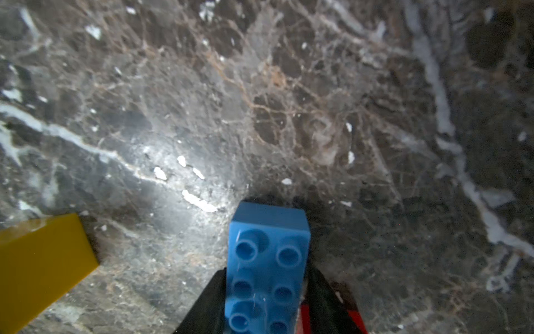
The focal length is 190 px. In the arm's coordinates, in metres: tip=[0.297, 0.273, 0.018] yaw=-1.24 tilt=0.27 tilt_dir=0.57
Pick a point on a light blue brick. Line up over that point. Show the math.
Light blue brick: pixel (267, 260)
Where the gripper would land: (265, 278)
Error right in the picture ≈ 0.002 m
Error up in the picture ≈ 0.017 m
Picture right, in the arm's axes = (cos(yaw), sin(yaw)) = (cos(-1.24), sin(-1.24)) = (0.325, -0.946)
Picture up, in the arm's axes = (-sin(yaw), cos(yaw)) = (0.946, 0.325)
Move = error right * picture right + error up * picture up = 0.002 * (0.325, -0.946) + 0.017 * (0.946, 0.325) = (0.017, 0.004) m
Goal = tip + move = (0.297, 0.273) + (0.017, 0.004) = (0.314, 0.277) m
Distance to move = sqrt(0.017^2 + 0.004^2) = 0.017 m
Already lined up (within 0.02 m)? 0.017 < 0.02, so yes
